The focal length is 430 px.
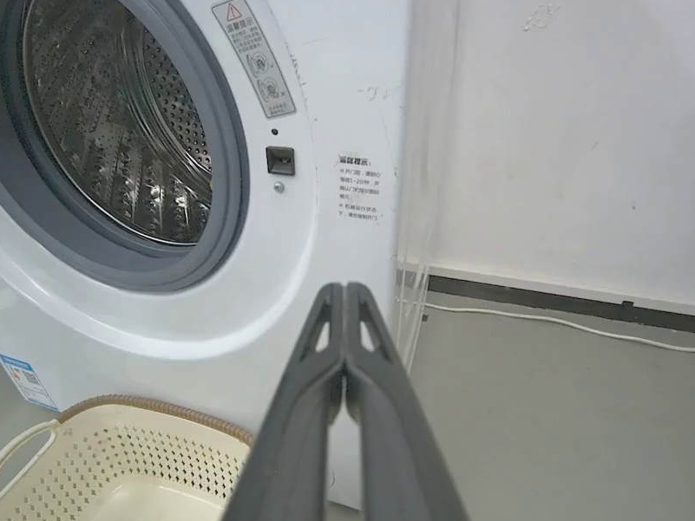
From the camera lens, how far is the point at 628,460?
2.058 ft

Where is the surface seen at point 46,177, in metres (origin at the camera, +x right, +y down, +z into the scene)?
(-0.366, -0.102, 0.501)

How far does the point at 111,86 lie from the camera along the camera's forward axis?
0.462 metres

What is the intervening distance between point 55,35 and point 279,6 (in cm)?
32.1

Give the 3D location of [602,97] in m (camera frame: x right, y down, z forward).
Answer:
(0.410, -0.263, 0.690)

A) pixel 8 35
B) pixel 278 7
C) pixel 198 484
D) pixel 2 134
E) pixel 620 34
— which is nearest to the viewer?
pixel 278 7

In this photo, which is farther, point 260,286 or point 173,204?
point 173,204

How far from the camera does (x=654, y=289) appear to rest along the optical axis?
820 mm

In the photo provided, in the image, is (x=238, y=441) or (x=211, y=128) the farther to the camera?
(x=238, y=441)

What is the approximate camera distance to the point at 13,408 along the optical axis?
711 millimetres

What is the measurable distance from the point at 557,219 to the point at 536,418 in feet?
1.201

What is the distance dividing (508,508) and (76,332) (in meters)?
0.617

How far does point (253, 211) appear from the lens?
36.7cm

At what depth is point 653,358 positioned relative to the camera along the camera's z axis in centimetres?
79.0

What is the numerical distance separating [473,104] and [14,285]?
74.5 cm

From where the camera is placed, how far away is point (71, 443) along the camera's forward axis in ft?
1.729

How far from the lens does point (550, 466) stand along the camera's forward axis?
24.60 inches
